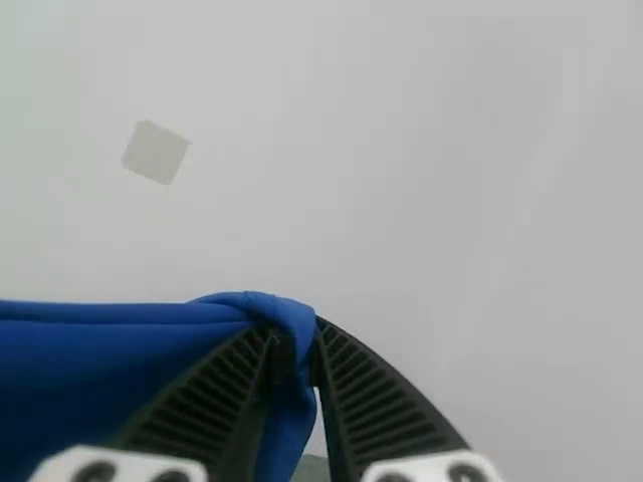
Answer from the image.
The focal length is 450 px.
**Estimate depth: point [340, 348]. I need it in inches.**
It's roughly 4.6in from the lens.

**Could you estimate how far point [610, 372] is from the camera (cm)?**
Roughly 64.7cm.

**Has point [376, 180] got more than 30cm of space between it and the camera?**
Yes.

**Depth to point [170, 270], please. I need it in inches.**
Approximately 22.3in.

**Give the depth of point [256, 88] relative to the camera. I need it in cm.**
Maybe 54.1cm.

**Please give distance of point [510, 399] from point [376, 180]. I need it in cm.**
I get 40.9cm.

